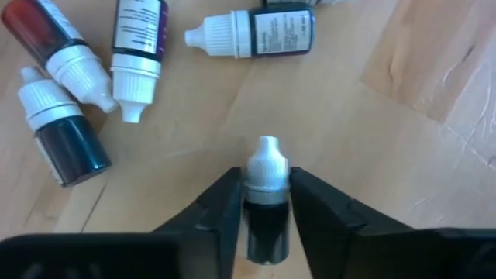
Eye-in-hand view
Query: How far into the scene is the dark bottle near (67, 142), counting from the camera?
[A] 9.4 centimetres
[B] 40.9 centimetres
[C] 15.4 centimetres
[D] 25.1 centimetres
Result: [A] 9.4 centimetres
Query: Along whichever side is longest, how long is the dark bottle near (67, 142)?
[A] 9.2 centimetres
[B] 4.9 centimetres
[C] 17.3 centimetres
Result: [B] 4.9 centimetres
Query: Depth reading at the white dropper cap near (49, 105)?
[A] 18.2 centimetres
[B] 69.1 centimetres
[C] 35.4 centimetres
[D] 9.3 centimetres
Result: [D] 9.3 centimetres
